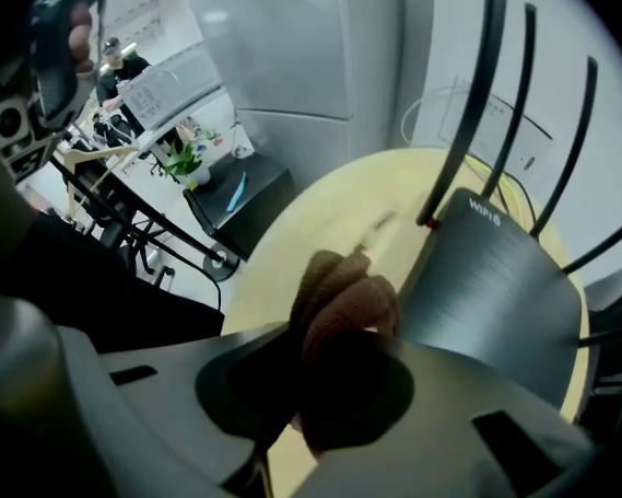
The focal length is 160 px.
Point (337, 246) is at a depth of 170 mm.
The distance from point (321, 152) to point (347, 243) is 415 mm.
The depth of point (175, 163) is 479 mm.
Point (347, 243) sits 171 mm from the camera.
